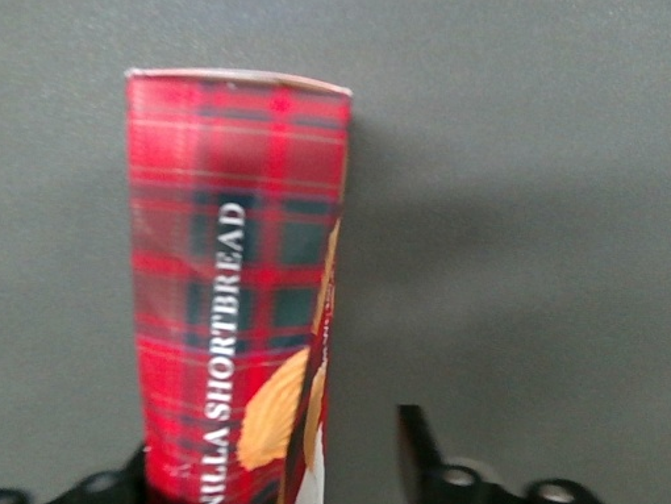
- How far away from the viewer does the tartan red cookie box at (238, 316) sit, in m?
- 0.091 meters
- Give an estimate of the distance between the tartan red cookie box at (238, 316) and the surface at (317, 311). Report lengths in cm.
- 1.6 centimeters
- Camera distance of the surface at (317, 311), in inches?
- 3.9 inches
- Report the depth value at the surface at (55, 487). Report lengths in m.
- 0.196 meters
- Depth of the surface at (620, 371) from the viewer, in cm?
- 19.5 centimeters
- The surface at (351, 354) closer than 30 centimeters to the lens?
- yes
